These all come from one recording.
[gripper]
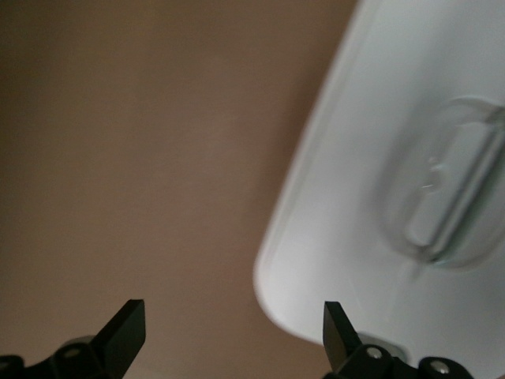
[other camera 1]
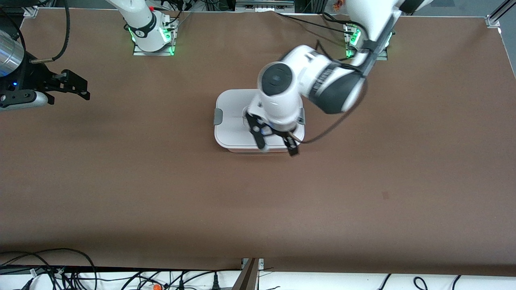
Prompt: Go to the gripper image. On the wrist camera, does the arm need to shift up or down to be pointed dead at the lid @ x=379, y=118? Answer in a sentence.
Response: Judging by the wrist camera, the tool tip reaches alignment with the lid @ x=379, y=118 by moving up.

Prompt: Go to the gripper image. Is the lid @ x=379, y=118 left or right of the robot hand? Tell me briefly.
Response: Measured against the claw, the lid @ x=379, y=118 lies right.

